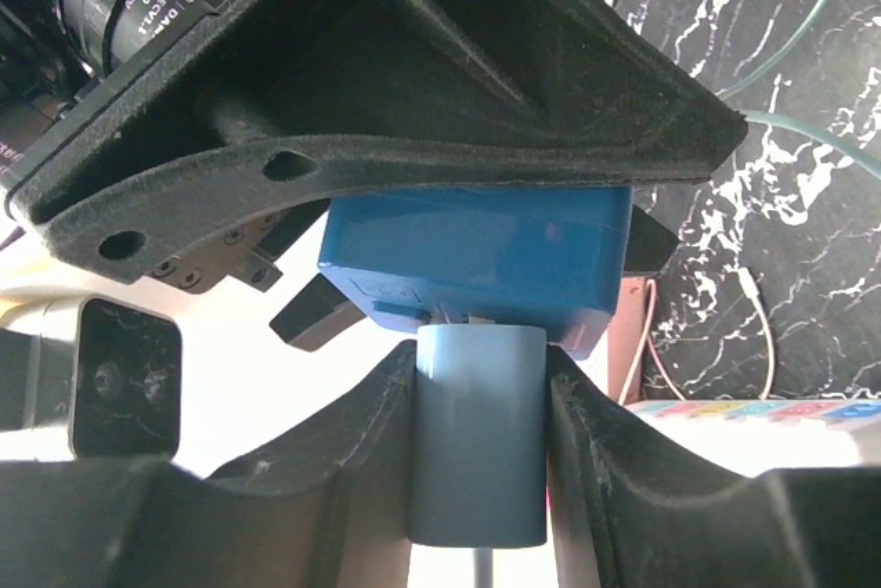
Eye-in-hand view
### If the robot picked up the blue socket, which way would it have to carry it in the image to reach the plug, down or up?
Down.

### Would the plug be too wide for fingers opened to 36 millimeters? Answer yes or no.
No.

